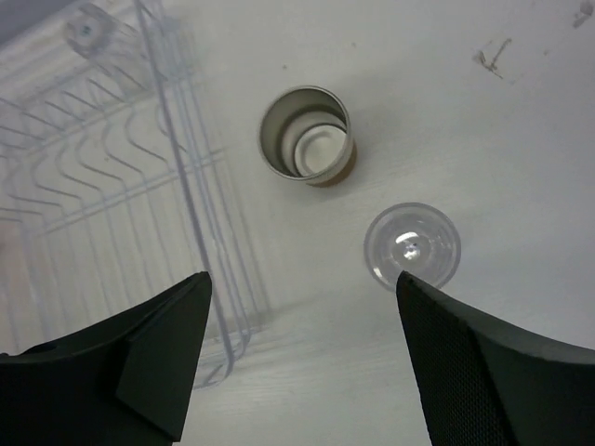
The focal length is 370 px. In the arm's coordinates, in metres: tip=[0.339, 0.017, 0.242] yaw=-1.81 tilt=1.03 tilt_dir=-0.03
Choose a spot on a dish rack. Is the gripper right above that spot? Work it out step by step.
Dish rack: at (118, 206)
Spot straight below the gripper: (376, 273)
Offset right in the image: about -0.304 m
Offset up in the image: about 0.079 m
Image right, in the arm's axes = (cos(yaw), sin(yaw)) = (cos(-1.81), sin(-1.81)) = (-0.237, -0.972)
Image up, in the arm's axes = (-sin(yaw), cos(yaw)) = (0.972, -0.237)
Move = offset right * image right + offset up * image up = -0.304 * (-0.237, -0.972) + 0.079 * (0.972, -0.237) = (0.149, 0.277) m
Goal = tip + move = (0.339, 0.017) + (0.149, 0.277) = (0.488, 0.294) m
Distance to move = sqrt(0.149^2 + 0.277^2) = 0.315 m
Lined up (within 0.02 m)? 0.315 >= 0.02, so no
